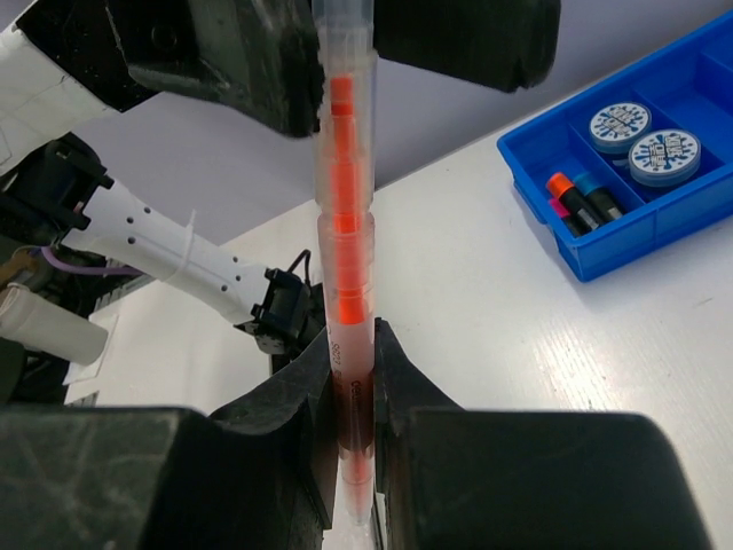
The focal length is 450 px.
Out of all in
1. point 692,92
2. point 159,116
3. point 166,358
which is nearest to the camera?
point 692,92

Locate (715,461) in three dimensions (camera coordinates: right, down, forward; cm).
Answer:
(28.4, 15.9, 37.3)

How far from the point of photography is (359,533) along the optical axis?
46.3 centimetres

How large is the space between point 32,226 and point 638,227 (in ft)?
1.810

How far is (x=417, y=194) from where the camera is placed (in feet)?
2.309

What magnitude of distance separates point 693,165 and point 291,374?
1.639 feet

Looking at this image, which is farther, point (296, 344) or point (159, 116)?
point (159, 116)

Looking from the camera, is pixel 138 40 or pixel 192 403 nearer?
pixel 138 40

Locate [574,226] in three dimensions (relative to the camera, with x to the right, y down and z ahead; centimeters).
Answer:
(23.3, -5.3, 52.8)

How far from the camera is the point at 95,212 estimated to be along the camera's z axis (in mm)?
397

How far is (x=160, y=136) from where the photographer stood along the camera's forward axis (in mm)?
670

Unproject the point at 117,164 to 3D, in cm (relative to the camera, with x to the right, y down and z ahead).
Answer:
(-40.4, -16.7, 69.4)

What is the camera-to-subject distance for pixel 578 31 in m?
0.643

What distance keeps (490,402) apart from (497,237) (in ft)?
0.716

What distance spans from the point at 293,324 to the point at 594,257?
0.340 m

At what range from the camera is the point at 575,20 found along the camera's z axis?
63.0 centimetres

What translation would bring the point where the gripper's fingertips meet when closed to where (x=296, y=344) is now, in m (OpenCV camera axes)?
(-0.095, 0.071, 0.412)

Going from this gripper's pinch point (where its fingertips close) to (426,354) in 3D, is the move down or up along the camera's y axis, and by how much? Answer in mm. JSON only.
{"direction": "down", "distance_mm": 82}

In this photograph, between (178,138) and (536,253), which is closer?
(536,253)

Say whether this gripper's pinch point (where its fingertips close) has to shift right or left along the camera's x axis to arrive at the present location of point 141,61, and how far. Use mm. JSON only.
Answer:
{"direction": "left", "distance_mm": 49}

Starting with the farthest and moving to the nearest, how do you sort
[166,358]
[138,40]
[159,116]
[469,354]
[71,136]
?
[166,358], [159,116], [469,354], [71,136], [138,40]

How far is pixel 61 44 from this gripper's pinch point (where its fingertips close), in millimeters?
205

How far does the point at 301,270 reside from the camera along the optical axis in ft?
2.367

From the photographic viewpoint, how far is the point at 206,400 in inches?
26.54

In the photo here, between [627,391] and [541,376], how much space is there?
8.1 cm

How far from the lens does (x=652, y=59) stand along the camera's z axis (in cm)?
52.3

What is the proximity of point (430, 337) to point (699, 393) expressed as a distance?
27.6 centimetres
